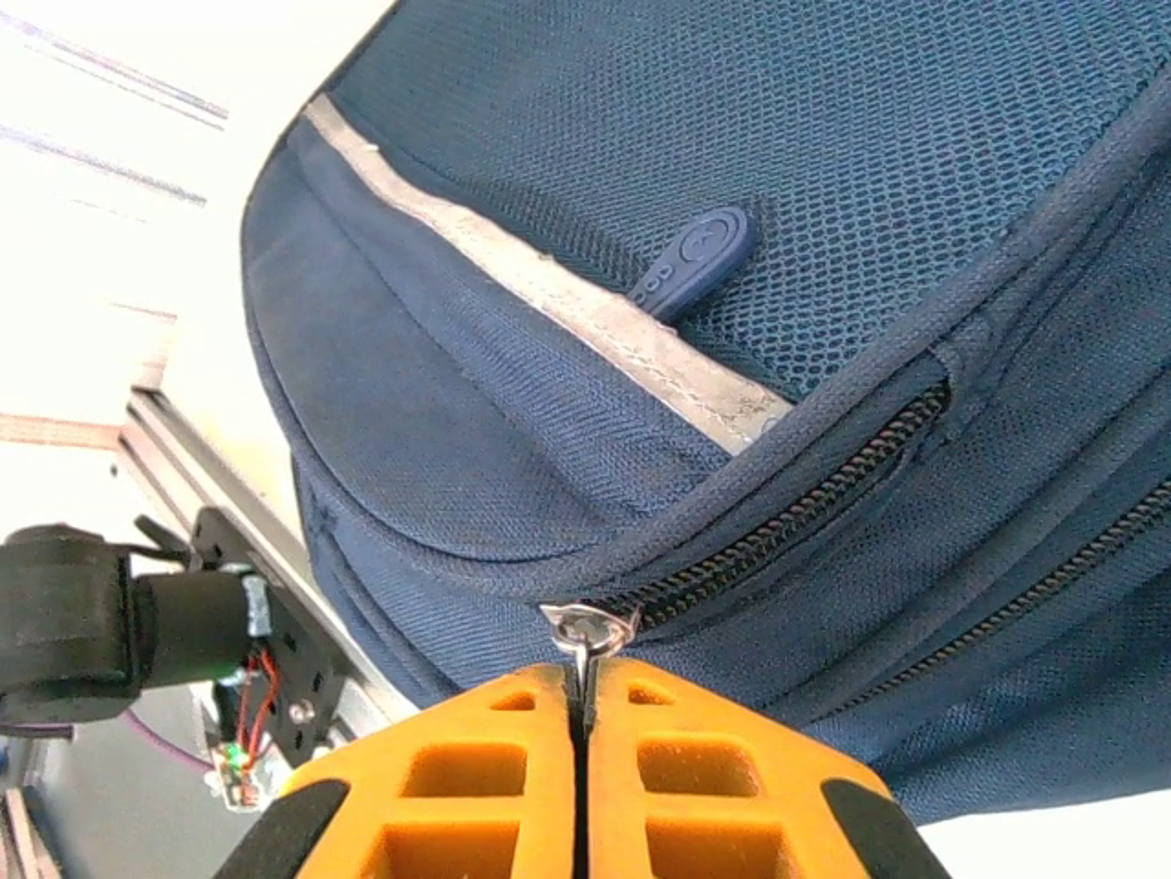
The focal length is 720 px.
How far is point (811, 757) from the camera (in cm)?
6.7
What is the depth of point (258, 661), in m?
0.405
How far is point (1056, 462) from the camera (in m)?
0.094
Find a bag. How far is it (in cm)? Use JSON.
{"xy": [741, 321], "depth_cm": 10.0}
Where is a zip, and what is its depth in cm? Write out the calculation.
Location: (665, 599)
Opposite edges: (628, 616), (923, 431)
Span in the image = sqrt((923 - 628)**2 + (616 - 431)**2) = 348 px
Actual span ~ 4.3 cm
Depth = focal length * actual span / span in the image = 720 * 4.3 / 348 = 8.9 cm
